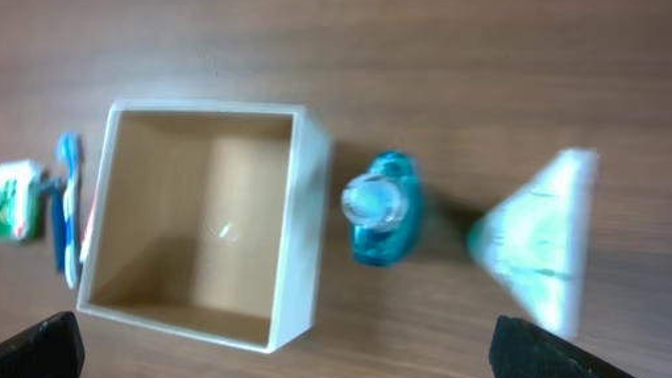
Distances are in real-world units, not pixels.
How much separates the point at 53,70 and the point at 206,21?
9.22 inches

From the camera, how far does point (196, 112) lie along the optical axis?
368mm

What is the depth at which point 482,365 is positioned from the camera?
0.376 meters

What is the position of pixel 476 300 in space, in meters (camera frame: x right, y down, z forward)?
(0.120, 0.097, 0.384)

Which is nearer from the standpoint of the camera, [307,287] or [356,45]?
[307,287]

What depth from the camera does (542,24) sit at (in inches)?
15.83

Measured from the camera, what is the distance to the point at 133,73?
0.504 meters

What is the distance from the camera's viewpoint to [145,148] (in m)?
0.417

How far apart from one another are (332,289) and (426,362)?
10.3cm

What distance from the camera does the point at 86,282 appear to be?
14.12 inches

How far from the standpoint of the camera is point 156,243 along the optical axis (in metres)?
0.442

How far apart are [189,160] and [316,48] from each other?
187 millimetres

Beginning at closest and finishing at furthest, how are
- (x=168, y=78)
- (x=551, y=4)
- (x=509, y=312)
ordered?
(x=509, y=312)
(x=551, y=4)
(x=168, y=78)

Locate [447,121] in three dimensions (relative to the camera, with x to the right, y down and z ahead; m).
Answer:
(0.103, -0.063, 0.410)

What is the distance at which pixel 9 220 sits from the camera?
48.2 cm

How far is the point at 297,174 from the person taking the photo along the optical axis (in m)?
0.332

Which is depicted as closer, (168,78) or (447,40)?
(447,40)

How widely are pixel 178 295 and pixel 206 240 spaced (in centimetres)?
6.7

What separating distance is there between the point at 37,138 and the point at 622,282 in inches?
25.86

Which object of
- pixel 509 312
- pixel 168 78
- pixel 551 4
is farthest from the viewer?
pixel 168 78

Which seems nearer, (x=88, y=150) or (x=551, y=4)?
(x=551, y=4)

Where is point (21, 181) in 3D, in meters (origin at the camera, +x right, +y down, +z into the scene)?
(-0.383, -0.009, 0.485)

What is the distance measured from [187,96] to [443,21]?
288 millimetres
